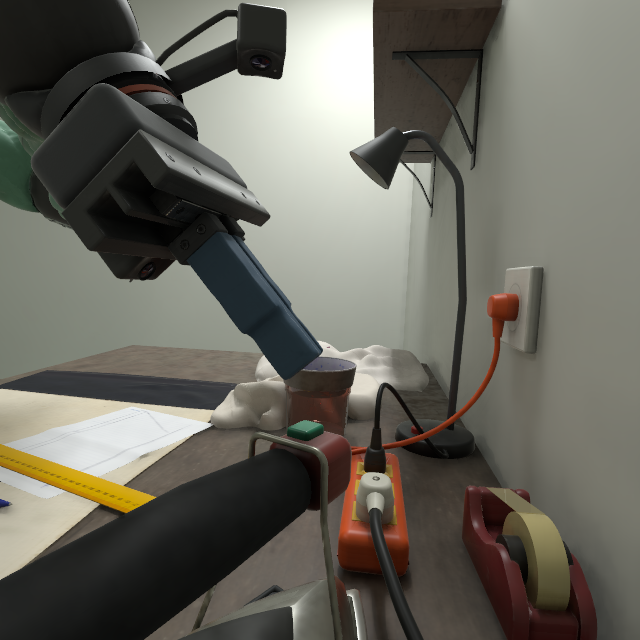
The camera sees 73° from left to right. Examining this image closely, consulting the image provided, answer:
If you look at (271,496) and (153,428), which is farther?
(153,428)

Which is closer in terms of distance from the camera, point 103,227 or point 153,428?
point 103,227

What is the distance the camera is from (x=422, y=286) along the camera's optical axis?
4.808 feet

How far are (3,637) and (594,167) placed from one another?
1.308ft

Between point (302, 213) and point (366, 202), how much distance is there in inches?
13.22

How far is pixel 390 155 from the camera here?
0.553 m

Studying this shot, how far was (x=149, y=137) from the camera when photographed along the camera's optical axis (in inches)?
6.33

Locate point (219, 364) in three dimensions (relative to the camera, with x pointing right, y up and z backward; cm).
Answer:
(-25.0, -11.1, -107.3)

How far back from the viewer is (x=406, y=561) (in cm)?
32.1

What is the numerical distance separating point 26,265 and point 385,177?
2.626 meters

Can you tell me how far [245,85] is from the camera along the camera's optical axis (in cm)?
223.4

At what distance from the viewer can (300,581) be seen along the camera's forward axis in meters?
0.316

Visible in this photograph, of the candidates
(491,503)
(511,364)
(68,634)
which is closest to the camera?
(68,634)

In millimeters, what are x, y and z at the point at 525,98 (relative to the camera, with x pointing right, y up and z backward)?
(232, 250, -487)

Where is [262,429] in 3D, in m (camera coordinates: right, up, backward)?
(-0.083, -0.159, -0.626)

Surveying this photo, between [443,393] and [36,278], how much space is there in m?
2.507

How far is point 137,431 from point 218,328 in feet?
5.926

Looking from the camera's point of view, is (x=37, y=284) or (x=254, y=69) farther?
(x=37, y=284)

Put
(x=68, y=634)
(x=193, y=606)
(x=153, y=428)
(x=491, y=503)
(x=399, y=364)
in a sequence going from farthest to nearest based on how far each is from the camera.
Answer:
1. (x=399, y=364)
2. (x=153, y=428)
3. (x=491, y=503)
4. (x=193, y=606)
5. (x=68, y=634)

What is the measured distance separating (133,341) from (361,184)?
1.525 meters

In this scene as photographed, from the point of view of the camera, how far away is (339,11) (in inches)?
84.36

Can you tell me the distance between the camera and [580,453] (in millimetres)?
319

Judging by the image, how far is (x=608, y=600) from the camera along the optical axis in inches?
10.75
